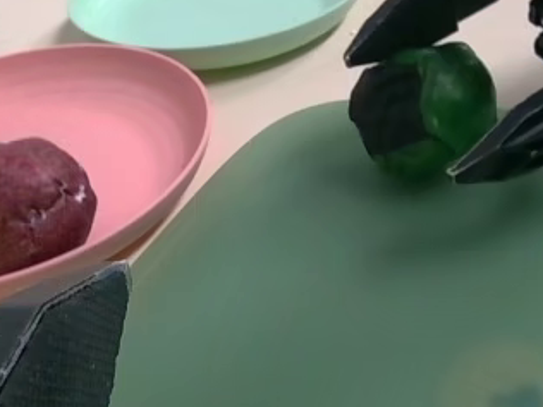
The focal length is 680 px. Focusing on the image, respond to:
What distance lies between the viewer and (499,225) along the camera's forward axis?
259mm

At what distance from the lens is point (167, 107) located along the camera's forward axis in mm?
360

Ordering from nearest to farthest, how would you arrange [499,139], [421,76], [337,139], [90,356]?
[90,356], [499,139], [421,76], [337,139]

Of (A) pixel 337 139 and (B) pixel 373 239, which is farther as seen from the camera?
(A) pixel 337 139

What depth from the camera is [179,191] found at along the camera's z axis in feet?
0.972

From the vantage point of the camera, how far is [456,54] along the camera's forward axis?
0.862 feet

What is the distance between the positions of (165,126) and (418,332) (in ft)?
0.591

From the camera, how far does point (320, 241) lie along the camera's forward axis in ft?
0.887

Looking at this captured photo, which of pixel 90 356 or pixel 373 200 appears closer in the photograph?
pixel 90 356

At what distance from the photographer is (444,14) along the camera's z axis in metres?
0.278

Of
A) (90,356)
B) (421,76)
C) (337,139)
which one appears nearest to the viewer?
(90,356)

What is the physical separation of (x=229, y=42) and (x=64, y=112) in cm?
9.9

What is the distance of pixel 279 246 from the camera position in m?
0.272

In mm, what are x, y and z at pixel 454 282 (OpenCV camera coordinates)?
(66, 29, 241)

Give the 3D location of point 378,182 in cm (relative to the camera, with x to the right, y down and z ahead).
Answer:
(4.7, -0.9, 29.3)

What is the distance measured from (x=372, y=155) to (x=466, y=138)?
1.79 inches

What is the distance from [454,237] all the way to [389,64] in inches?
2.99

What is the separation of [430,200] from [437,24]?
7.2cm

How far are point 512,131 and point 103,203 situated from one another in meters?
0.181

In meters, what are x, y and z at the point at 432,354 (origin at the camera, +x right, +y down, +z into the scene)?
(0.053, 0.050, 0.219)

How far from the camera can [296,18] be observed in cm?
44.2

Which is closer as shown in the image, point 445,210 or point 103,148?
point 445,210

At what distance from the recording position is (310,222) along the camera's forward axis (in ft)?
0.920
